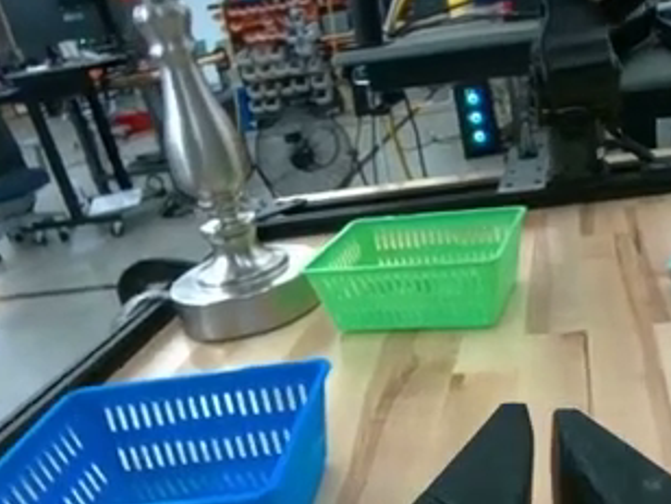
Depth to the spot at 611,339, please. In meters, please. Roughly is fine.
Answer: Somewhere near 0.44m.
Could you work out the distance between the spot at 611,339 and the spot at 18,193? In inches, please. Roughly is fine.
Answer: Around 154in, point to point.
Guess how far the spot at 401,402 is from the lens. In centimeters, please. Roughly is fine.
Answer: Approximately 43cm.
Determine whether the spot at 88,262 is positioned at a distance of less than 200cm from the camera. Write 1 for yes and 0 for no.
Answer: 0
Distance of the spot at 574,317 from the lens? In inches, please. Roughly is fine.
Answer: It's about 19in away.
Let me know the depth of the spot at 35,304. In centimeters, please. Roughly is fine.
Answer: Somewhere near 329cm.
